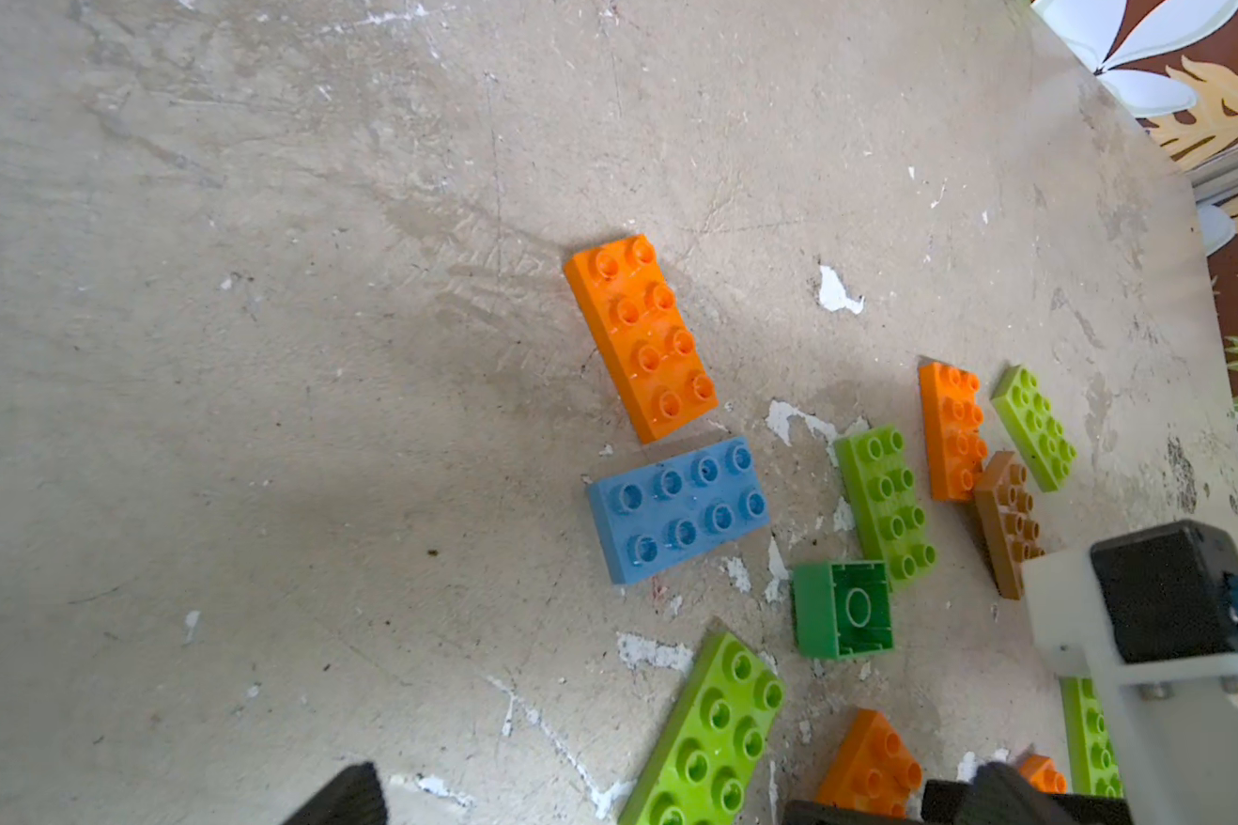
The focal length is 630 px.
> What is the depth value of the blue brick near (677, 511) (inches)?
The depth is 8.2 inches.
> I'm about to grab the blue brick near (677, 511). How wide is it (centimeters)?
It's about 3.0 centimeters across.
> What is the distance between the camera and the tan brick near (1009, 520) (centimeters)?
Close to 30.1 centimeters.
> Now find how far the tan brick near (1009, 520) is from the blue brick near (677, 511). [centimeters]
Just about 18.3 centimeters.
